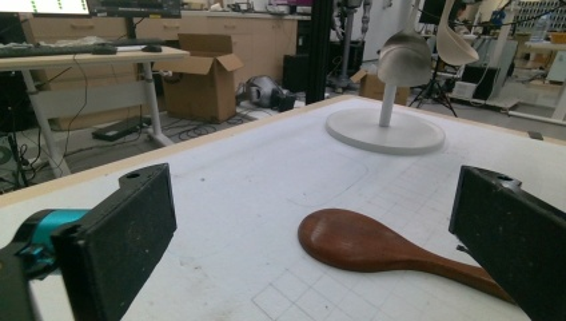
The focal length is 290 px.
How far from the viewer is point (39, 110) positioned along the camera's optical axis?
4.887 ft

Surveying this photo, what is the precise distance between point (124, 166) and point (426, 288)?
0.371 meters

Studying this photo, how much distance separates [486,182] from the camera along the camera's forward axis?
80mm

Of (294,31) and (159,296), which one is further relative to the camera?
(294,31)

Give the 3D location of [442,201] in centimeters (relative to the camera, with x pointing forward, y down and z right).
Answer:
(33.3, 4.7, 18.4)

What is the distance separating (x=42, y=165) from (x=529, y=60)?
18.370 ft

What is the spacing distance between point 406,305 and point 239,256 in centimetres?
13.5

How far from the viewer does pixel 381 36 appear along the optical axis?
4.489m

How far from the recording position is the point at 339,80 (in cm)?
377.5

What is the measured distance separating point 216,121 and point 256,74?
108.3 centimetres

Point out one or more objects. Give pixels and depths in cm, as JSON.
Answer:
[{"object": "wooden spoon", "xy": [359, 244], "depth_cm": 24.6}]

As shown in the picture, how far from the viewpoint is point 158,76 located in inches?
94.32

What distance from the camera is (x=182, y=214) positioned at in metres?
0.296

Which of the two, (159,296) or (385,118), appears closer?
(159,296)

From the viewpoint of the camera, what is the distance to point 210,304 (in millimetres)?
205

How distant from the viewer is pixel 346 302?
21.0cm

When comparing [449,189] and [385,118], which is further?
[385,118]

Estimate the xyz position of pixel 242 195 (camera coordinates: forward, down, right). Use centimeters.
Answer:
(33.1, 4.1, -4.7)
